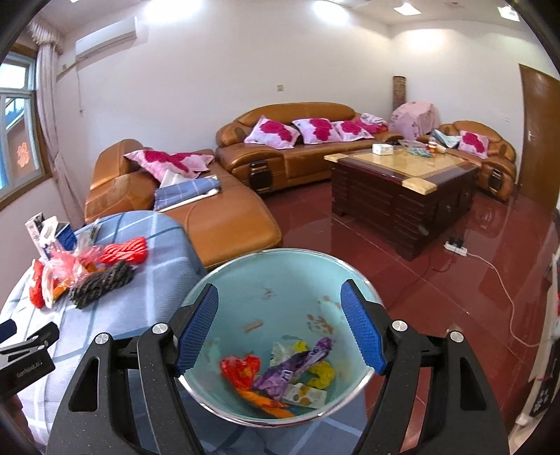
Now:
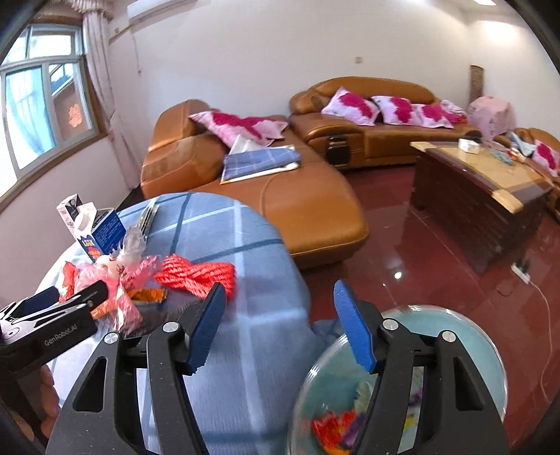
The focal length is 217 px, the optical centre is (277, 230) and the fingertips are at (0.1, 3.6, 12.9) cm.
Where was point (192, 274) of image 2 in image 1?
[121, 249]
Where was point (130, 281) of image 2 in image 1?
[83, 260]
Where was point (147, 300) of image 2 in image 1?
[94, 270]
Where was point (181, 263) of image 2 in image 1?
[115, 245]
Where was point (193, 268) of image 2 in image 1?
[121, 245]
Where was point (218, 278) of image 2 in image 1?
[135, 246]
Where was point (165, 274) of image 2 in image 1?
[106, 254]
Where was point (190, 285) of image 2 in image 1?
[120, 255]
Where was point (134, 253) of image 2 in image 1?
[86, 249]
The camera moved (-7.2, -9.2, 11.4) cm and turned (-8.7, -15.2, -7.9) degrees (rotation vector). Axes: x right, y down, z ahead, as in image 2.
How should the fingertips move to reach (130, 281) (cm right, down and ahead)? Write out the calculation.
Match in image 1: (83, 260)
Lens distortion: too large to triangulate
Depth by eye ≈ 19.6 cm
Right of the camera ≈ -16.3 cm
Down from the camera ≈ 5.8 cm
From the fingertips = (right, down, depth) - fingertips = (-16.3, 5.8, 19.6) - (0.1, 3.6, 12.9) = (-16.4, 2.2, 6.7) cm
Would closing now pinch that exact spot? no
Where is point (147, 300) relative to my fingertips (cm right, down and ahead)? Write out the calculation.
Match in image 1: (94, 270)
Lens distortion: too large to triangulate
Depth by eye ≈ 19.8 cm
Right of the camera ≈ -14.2 cm
Down from the camera ≈ 7.8 cm
From the fingertips = (right, down, depth) - fingertips = (-14.2, 7.8, 19.8) - (0.1, 3.6, 12.9) = (-14.3, 4.2, 6.9) cm
Would closing now pinch that exact spot? no
